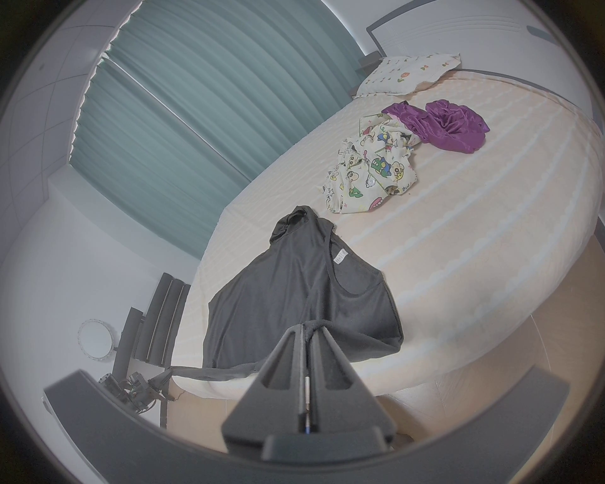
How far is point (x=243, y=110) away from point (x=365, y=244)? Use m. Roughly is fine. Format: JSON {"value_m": 1.64}
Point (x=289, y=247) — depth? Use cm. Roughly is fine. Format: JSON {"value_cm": 45}
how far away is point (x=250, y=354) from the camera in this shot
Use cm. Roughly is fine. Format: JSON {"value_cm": 32}
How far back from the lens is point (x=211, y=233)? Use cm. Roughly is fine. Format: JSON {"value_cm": 219}
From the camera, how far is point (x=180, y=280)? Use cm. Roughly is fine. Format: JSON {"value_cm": 203}
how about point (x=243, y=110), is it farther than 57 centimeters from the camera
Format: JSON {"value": true}
